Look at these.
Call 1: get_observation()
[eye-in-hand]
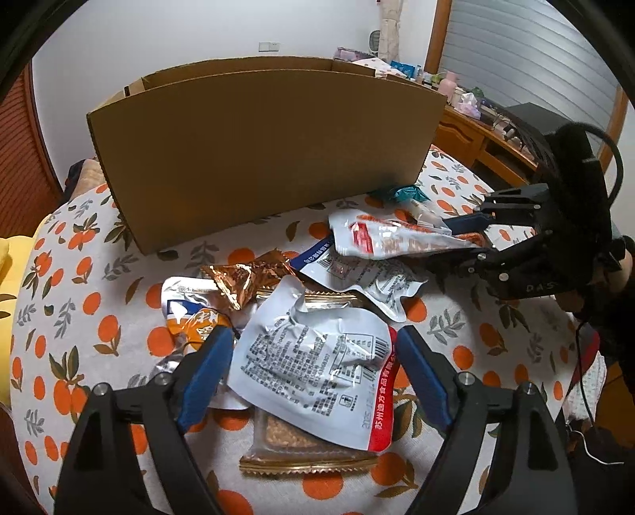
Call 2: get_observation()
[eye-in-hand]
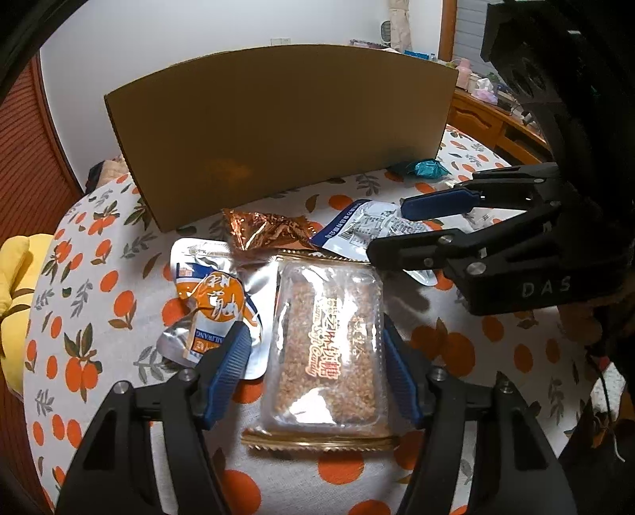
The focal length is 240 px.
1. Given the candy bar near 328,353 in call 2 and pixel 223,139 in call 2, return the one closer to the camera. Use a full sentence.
In the comparison between the candy bar near 328,353 in call 2 and pixel 223,139 in call 2, the closer to the camera is the candy bar near 328,353 in call 2.
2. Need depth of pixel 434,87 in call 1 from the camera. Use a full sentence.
Pixel 434,87 in call 1 lies at roughly 127.7 cm from the camera.
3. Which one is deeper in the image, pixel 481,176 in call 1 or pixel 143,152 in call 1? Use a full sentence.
Comparing how far pixel 143,152 in call 1 and pixel 481,176 in call 1 are from the camera, the farther is pixel 481,176 in call 1.
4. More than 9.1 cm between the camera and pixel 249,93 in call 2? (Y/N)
Y
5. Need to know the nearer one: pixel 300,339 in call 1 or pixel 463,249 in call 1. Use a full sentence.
From the camera's viewpoint, the closer of pixel 300,339 in call 1 and pixel 463,249 in call 1 is pixel 300,339 in call 1.
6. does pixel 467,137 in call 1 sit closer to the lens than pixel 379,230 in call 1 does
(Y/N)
N
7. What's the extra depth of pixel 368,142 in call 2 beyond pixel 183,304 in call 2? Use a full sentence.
Subtracting the depth of pixel 183,304 in call 2 from that of pixel 368,142 in call 2 gives 6.3 cm.
